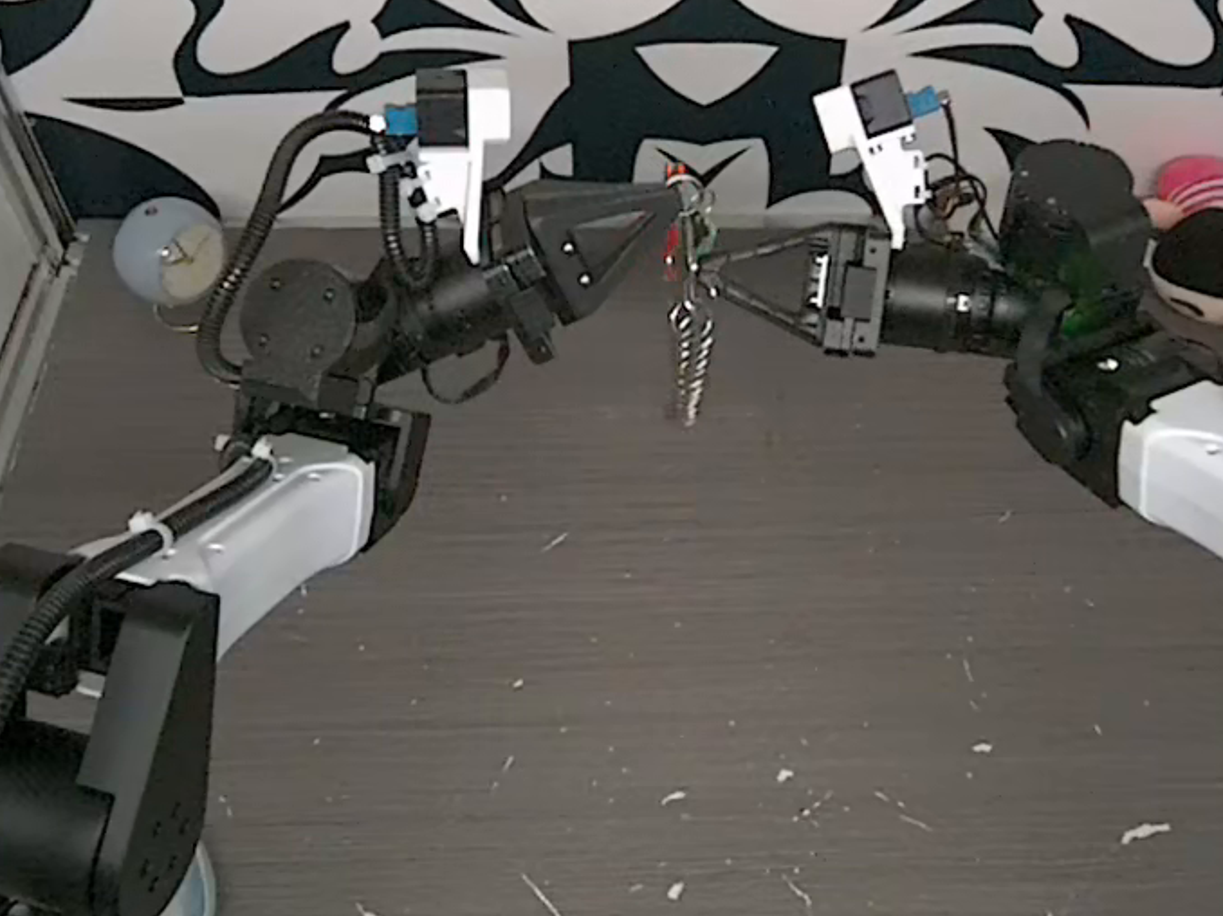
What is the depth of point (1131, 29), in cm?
114.6
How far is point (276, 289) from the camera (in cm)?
64.3
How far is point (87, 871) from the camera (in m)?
0.484
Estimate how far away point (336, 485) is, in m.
0.662
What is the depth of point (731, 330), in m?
0.733
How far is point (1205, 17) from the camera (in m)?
1.137
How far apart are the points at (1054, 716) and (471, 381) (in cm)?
47.2
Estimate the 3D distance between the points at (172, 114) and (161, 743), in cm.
81.2
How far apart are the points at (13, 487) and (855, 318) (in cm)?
74.0
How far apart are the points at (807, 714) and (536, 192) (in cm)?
43.9
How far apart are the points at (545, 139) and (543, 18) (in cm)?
12.5
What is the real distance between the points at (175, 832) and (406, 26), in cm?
77.0
